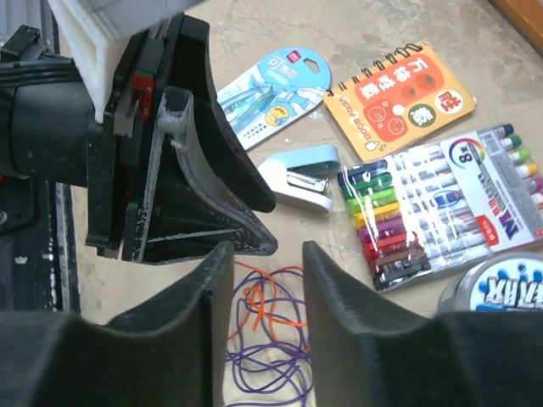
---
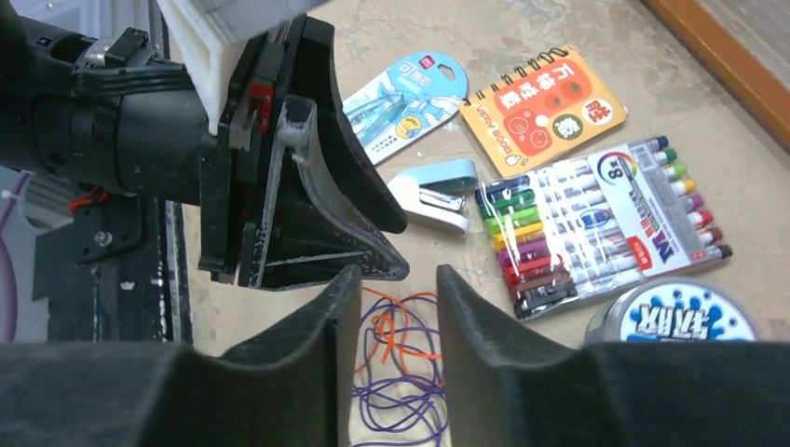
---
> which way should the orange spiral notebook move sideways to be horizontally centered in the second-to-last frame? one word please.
left
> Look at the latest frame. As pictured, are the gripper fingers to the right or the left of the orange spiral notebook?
left
